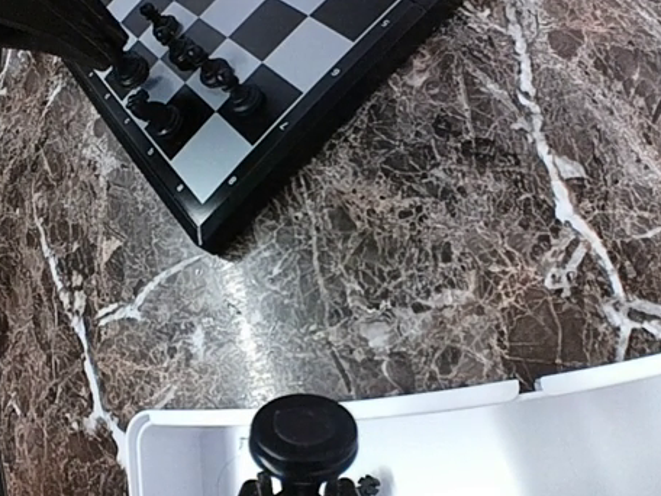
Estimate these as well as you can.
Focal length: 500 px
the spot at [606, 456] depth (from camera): 14 centimeters
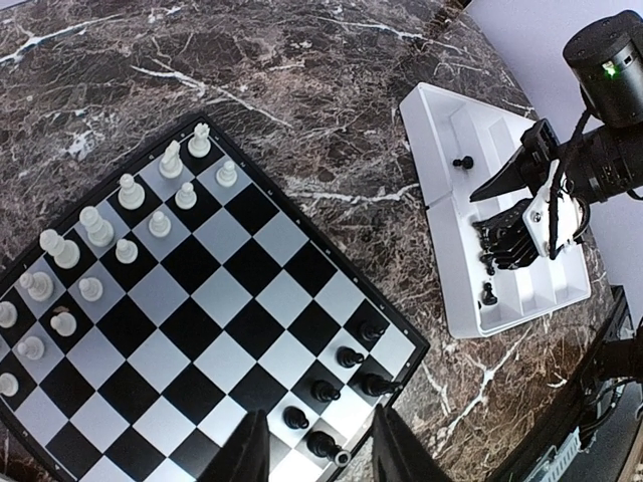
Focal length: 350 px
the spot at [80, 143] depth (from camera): 24 centimeters
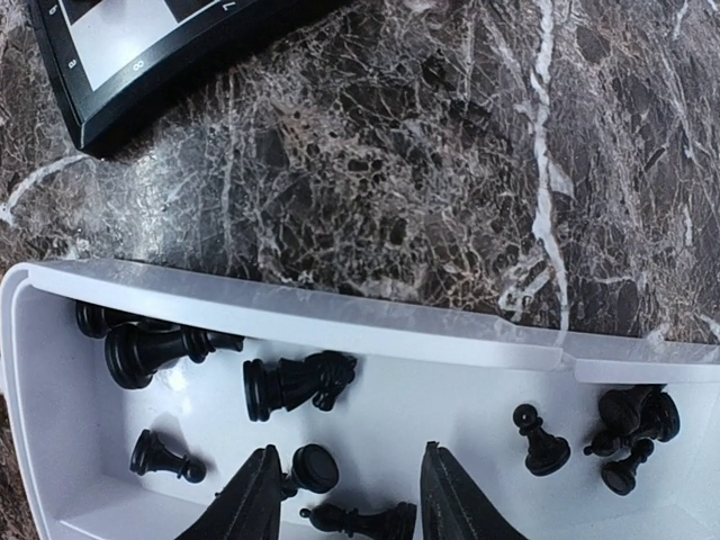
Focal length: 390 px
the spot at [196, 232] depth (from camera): 11 centimeters
